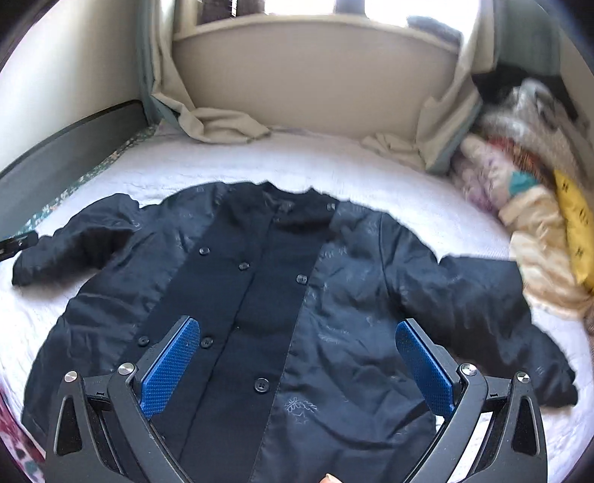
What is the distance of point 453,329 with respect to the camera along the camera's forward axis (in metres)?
0.196

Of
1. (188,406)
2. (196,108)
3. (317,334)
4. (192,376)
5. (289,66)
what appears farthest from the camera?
(196,108)

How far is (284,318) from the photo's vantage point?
25.4 centimetres

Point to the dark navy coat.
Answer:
[283,296]

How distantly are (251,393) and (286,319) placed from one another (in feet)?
0.310

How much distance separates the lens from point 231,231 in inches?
14.58

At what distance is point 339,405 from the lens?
6.58 inches

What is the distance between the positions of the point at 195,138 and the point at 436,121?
0.891 m

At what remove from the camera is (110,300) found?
0.229m

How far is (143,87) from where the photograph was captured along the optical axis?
2.437ft

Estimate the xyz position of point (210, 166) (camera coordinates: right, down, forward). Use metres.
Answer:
(-0.243, -0.213, 0.603)

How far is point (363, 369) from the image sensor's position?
0.634 feet

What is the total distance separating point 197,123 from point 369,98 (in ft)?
2.163

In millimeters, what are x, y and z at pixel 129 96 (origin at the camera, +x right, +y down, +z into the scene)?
(-802, -714, 743)

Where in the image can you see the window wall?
(310, 81)

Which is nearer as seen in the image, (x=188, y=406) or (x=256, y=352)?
(x=188, y=406)

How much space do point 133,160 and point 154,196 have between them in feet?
1.239

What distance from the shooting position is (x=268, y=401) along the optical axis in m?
0.173

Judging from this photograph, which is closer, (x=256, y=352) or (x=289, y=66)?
(x=256, y=352)

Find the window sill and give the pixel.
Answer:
(298, 18)
